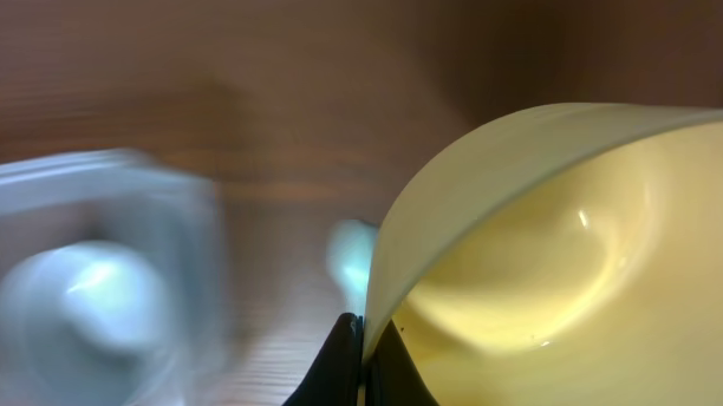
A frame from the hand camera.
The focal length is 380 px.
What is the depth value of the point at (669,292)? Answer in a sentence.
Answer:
The point at (669,292) sits about 13.6 centimetres away.
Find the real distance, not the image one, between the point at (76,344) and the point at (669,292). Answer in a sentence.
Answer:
It's about 39.7 centimetres.
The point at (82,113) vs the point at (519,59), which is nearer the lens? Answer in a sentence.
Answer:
It's the point at (519,59).
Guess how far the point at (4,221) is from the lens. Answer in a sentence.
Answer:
The point at (4,221) sits about 31.6 centimetres away.
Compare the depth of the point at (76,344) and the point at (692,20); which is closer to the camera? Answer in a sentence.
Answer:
The closer one is the point at (692,20).
